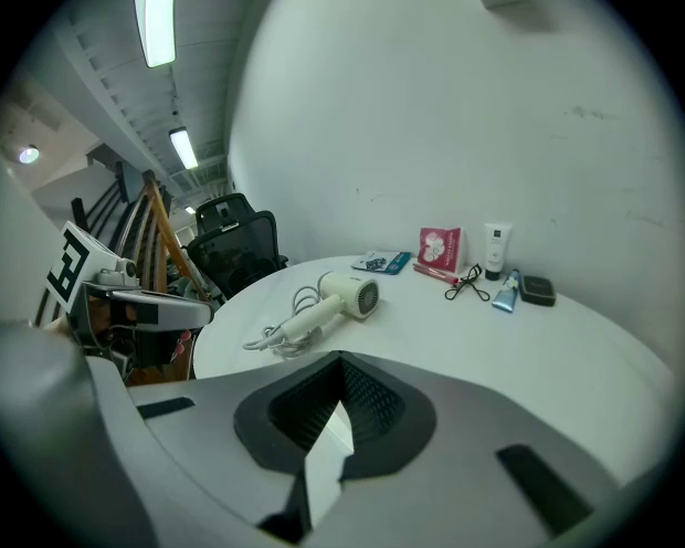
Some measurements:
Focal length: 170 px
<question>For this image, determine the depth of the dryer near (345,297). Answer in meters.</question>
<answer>Close to 0.295 m.</answer>
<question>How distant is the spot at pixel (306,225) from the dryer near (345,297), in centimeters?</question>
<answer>They're about 68.9 cm apart.</answer>
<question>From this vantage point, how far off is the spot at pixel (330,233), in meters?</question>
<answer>0.731 m.</answer>
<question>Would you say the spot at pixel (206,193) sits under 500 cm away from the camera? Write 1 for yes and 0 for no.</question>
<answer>1</answer>
